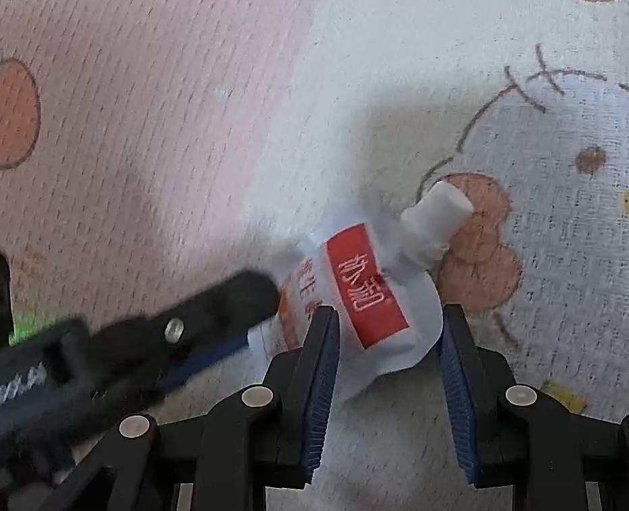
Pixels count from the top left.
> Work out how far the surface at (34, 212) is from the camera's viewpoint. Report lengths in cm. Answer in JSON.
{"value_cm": 20.7}
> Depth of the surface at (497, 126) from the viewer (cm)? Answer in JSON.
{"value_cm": 13.5}
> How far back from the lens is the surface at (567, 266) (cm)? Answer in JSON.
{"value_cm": 10.7}
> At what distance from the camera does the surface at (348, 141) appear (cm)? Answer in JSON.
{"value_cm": 18.2}
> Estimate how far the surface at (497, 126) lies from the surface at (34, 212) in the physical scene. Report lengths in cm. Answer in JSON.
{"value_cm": 24.5}
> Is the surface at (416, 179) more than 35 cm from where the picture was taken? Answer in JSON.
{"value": false}
